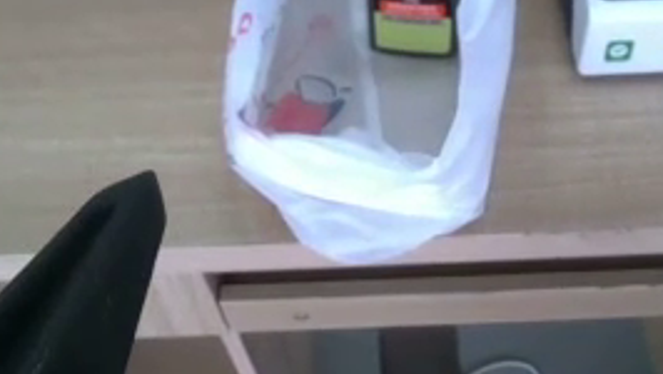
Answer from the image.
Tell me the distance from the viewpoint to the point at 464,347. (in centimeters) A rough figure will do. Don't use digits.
One hundred twenty-one centimetres
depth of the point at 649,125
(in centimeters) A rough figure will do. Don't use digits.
Fifty-three centimetres
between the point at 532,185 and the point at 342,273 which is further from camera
The point at 342,273
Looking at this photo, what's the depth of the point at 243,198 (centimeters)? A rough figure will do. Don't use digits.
Fifty-two centimetres
